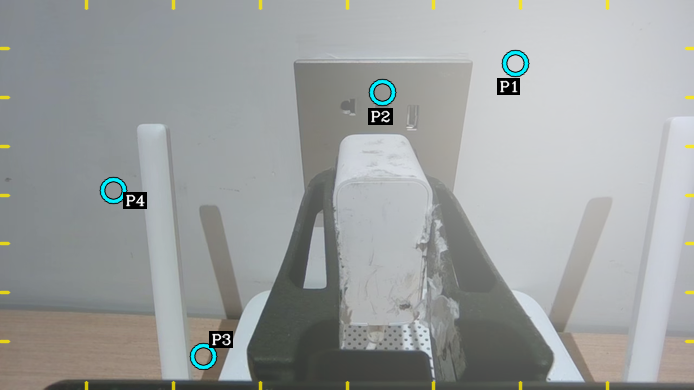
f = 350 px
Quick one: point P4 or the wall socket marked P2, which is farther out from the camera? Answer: point P4
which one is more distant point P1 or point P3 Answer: point P3
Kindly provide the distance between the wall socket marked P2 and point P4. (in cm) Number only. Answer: 19.9
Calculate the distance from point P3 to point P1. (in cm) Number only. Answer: 28.2
